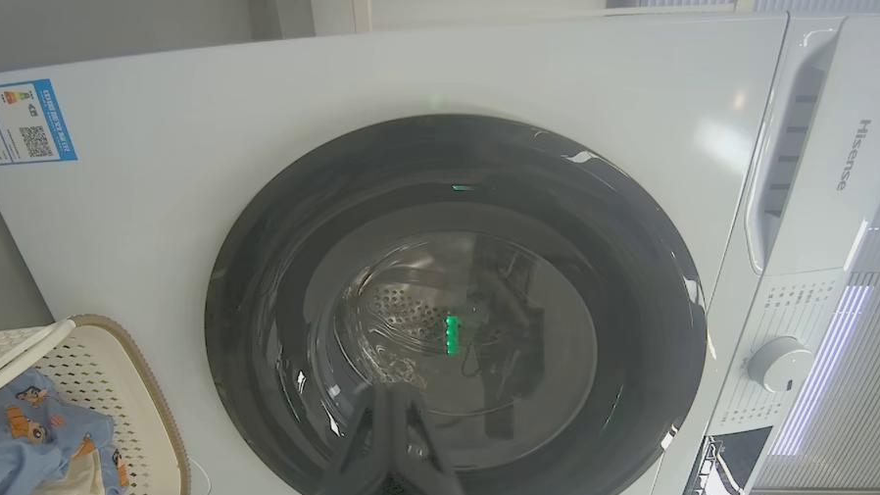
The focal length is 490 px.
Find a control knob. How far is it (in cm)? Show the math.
Location: (779, 364)
Edges: (763, 388), (799, 340)
Size in the image = √((799 − 763)² + (388 − 340)²) = 60 px
Real size ≈ 5.3 cm
Distance = focal length × real size ÷ size in the image = 490 × 5.3 ÷ 60 = 43.3 cm
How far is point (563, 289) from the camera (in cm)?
43.0
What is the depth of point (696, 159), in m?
0.347
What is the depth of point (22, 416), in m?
0.390
